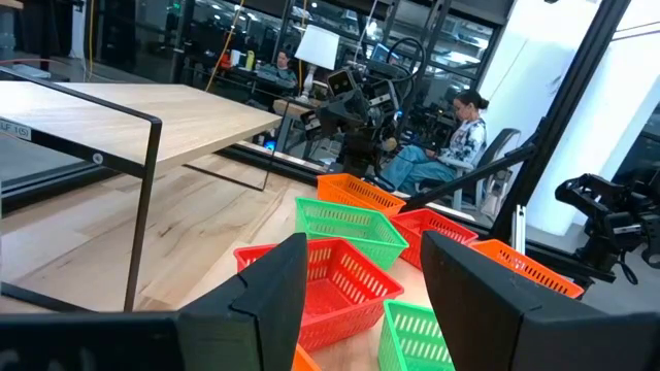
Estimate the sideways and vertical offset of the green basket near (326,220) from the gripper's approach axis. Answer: 23mm left, then 181mm down
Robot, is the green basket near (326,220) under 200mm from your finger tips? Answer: No
